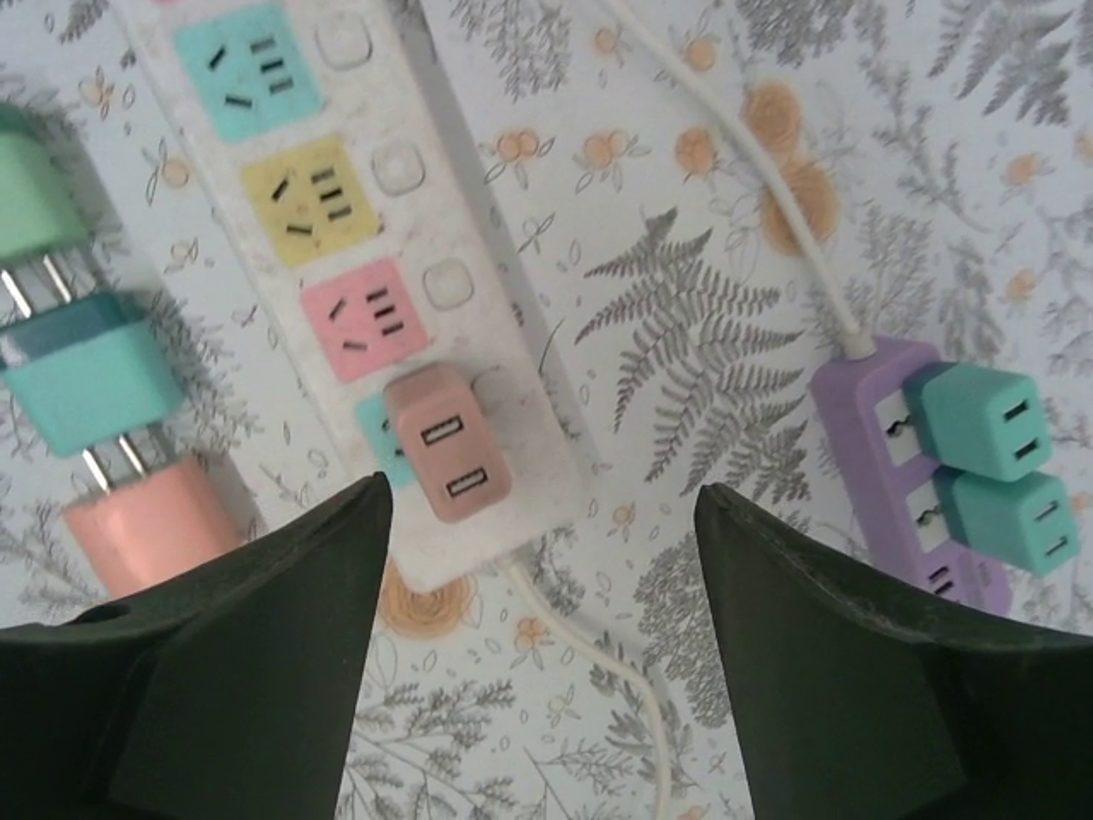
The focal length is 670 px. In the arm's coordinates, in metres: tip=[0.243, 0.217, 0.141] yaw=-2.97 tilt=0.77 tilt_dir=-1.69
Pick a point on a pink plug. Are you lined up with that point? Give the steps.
Pink plug: at (448, 462)
Spot straight below the gripper: (494, 445)
Gap right in the picture ≈ -0.014 m
Gap up in the picture ≈ -0.004 m
Picture right, in the arm's axes = (cos(yaw), sin(yaw)) = (cos(-2.97), sin(-2.97)) = (-0.985, -0.171)
Picture up, in the arm's axes = (-sin(yaw), cos(yaw)) = (0.171, -0.985)
Move = gap right × picture right + gap up × picture up = -0.014 × (-0.985, -0.171) + (-0.004) × (0.171, -0.985) = (0.013, 0.006) m
New position = tip + move = (0.243, 0.217) + (0.013, 0.006) = (0.256, 0.223) m
Length of the move = √(0.013² + 0.006²) = 0.014 m
Lined up (within 0.02 m)? 0.014 < 0.02, so yes
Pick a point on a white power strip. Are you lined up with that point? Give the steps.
White power strip: at (424, 222)
Spot straight below the gripper: (494, 445)
Gap right in the picture ≈ -0.016 m
Gap up in the picture ≈ 0.070 m
Picture right, in the arm's axes = (cos(yaw), sin(yaw)) = (cos(-2.97), sin(-2.97)) = (-0.985, -0.171)
Picture up, in the arm's axes = (-sin(yaw), cos(yaw)) = (0.171, -0.985)
Move = gap right × picture right + gap up × picture up = -0.016 × (-0.985, -0.171) + 0.070 × (0.171, -0.985) = (0.028, -0.066) m
New position = tip + move = (0.243, 0.217) + (0.028, -0.066) = (0.271, 0.151) m
Length of the move = √(0.028² + (-0.066)²) = 0.072 m
Lined up (within 0.02 m)? 0.072 ≥ 0.02, so no
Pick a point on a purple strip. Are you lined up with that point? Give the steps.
Purple strip: at (849, 397)
Spot straight below the gripper: (494, 445)
Gap right in the picture ≈ 0.171 m
Gap up in the picture ≈ 0.004 m
Picture right, in the arm's axes = (cos(yaw), sin(yaw)) = (cos(-2.97), sin(-2.97)) = (-0.985, -0.171)
Picture up, in the arm's axes = (-sin(yaw), cos(yaw)) = (0.171, -0.985)
Move = gap right × picture right + gap up × picture up = 0.171 × (-0.985, -0.171) + 0.004 × (0.171, -0.985) = (-0.168, -0.033) m
New position = tip + move = (0.243, 0.217) + (-0.168, -0.033) = (0.075, 0.184) m
Length of the move = √((-0.168)² + (-0.033)²) = 0.171 m
Lined up (within 0.02 m)? 0.171 ≥ 0.02, so no
